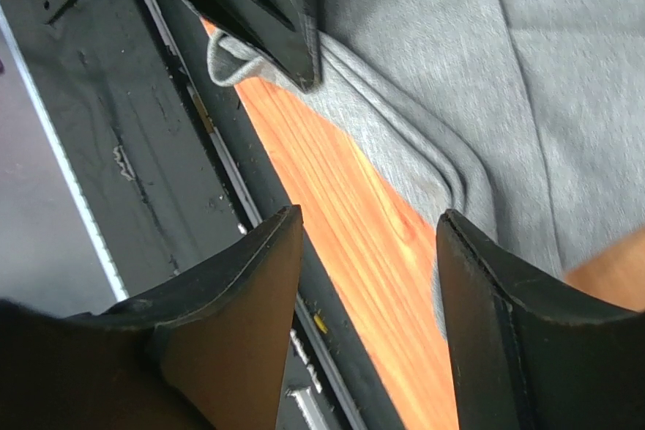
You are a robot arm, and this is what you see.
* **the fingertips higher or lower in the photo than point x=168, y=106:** Lower.
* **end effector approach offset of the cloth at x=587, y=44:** 10 cm.
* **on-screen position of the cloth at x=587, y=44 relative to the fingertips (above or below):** Above.
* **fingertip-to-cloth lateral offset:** Right: 10 cm.
